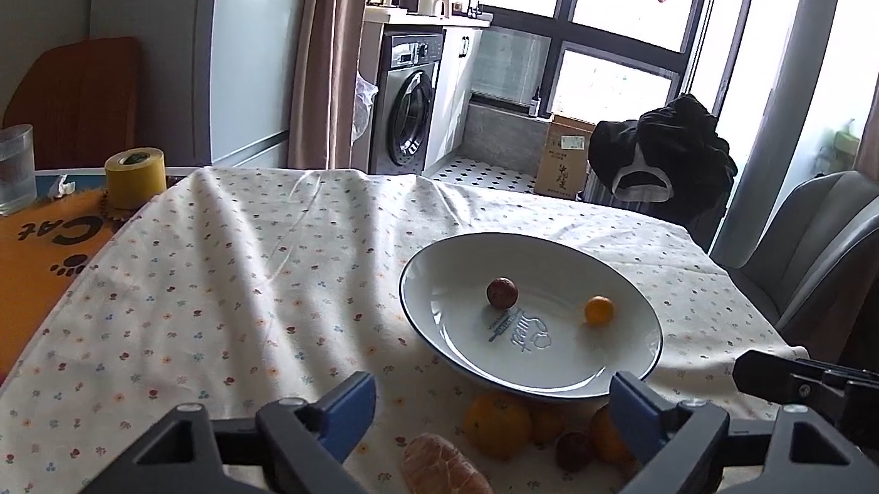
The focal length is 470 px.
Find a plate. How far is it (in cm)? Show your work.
Location: (535, 349)
Edges: (402, 273), (658, 358)
Size in the image = √((658 - 402)² + (358 - 273)²) = 270 px
Real size ≈ 20.0 cm
Distance from the camera = focal length · real size / size in the image = 470 · 20.0 / 270 = 34.8 cm
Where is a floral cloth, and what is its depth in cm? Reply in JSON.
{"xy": [247, 289], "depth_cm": 32.8}
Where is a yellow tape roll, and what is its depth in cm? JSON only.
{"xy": [135, 173], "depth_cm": 40.0}
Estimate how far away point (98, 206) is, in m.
0.401
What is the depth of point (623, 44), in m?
2.520
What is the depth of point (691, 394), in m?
0.347
